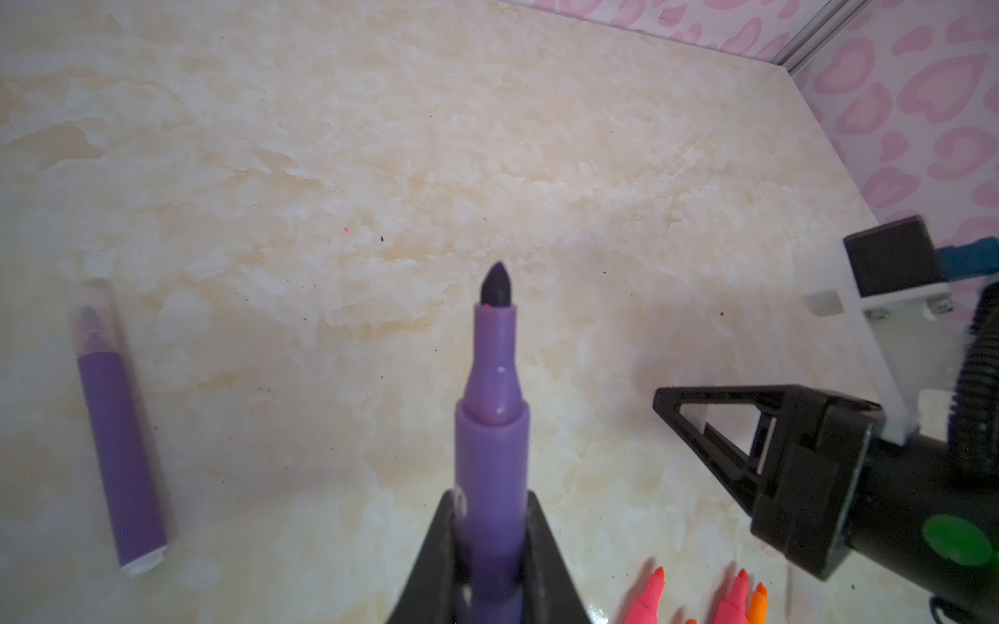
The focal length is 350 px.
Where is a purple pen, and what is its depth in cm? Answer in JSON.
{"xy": [130, 492], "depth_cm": 15.7}
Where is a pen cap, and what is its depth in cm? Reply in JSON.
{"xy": [88, 300], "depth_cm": 18.7}
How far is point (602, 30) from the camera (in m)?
0.439
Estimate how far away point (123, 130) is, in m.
0.223
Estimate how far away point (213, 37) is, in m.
0.267
